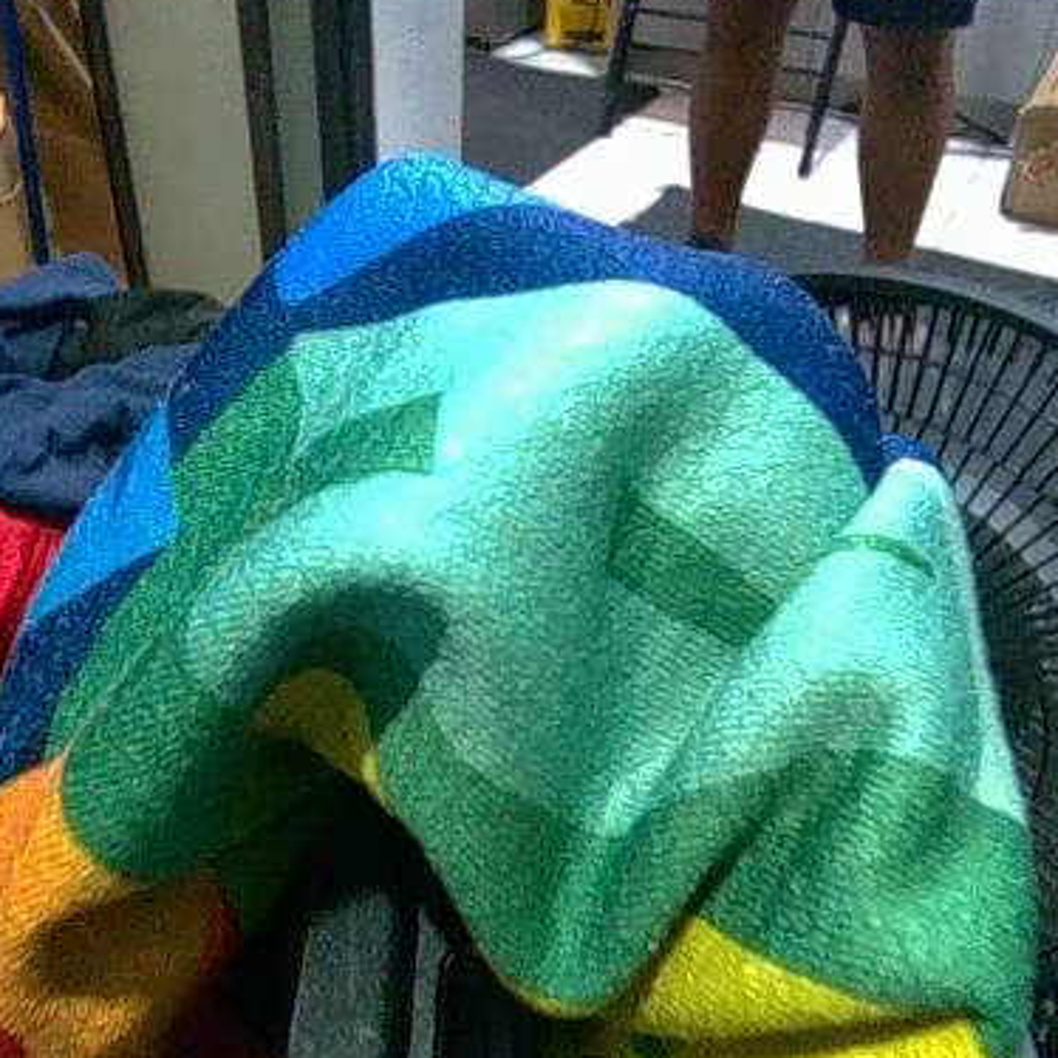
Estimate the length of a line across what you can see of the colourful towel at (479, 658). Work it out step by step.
Physical span ≈ 5.1 cm
Endpoints: (479, 173), (479, 951)
Span in the image = 951 − 173 = 778 px
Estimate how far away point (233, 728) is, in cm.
6.5
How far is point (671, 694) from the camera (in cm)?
6.9
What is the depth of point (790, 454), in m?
0.068
